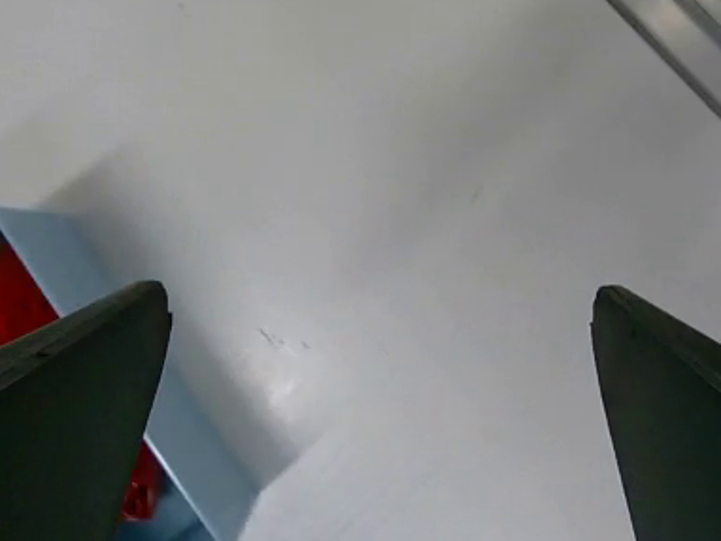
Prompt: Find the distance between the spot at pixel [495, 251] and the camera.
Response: around 35.5 centimeters

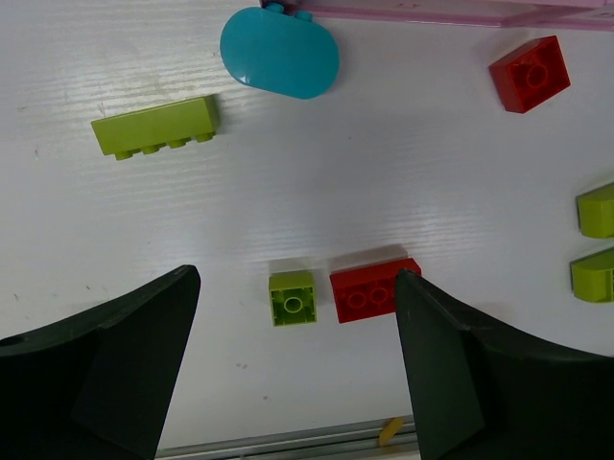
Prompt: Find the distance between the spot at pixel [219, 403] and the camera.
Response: around 32.4 centimeters

